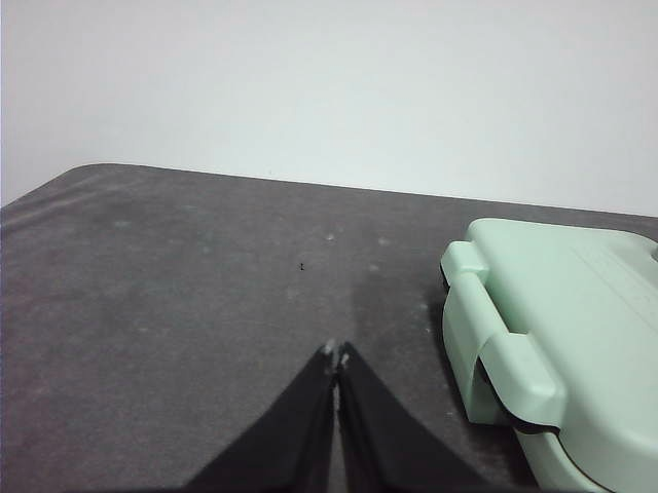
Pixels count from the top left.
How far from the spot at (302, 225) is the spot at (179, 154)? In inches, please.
10.2 inches
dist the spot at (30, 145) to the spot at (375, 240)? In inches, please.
21.4 inches
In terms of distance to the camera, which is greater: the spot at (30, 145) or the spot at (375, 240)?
the spot at (30, 145)
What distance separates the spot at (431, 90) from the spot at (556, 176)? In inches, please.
9.5 inches
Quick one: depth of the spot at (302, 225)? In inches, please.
22.6 inches
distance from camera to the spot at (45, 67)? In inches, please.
25.7 inches
